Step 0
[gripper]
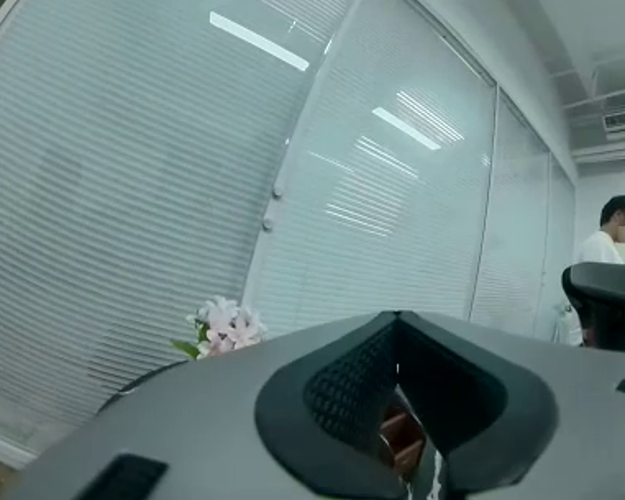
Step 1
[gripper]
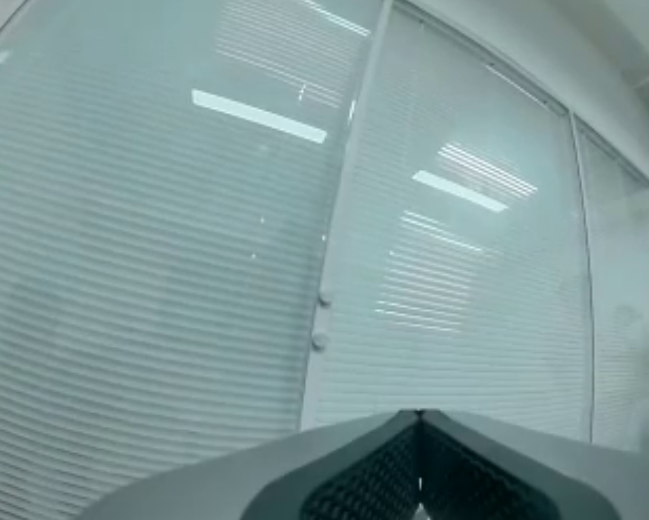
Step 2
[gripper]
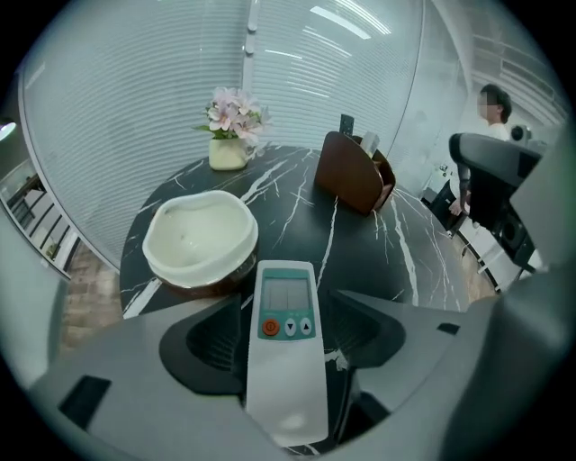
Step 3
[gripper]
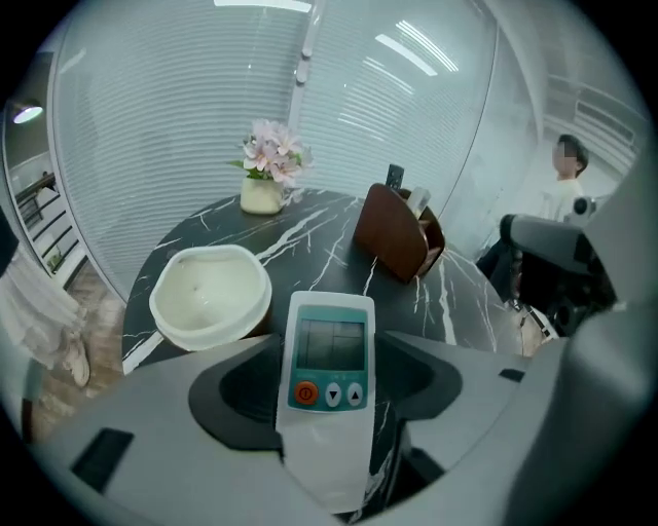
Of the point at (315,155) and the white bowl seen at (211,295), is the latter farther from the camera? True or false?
False.
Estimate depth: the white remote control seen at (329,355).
80 millimetres.
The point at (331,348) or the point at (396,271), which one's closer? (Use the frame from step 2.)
The point at (331,348).
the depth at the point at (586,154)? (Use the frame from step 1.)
1186 millimetres.
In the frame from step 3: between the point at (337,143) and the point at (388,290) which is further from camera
The point at (337,143).
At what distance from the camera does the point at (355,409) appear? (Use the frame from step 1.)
702 millimetres.
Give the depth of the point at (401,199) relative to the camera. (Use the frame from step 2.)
342 millimetres.
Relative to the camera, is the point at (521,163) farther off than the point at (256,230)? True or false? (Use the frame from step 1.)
True.
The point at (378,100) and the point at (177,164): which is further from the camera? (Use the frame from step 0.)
The point at (378,100).
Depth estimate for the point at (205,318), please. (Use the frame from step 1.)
665 millimetres.
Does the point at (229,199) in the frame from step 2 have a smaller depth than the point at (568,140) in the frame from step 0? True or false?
True.
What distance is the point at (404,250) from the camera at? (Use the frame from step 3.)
243 millimetres.
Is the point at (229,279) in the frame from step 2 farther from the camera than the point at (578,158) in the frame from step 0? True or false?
False.
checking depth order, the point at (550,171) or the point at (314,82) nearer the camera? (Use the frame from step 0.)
The point at (314,82).
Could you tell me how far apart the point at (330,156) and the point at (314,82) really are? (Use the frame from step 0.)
258 millimetres.
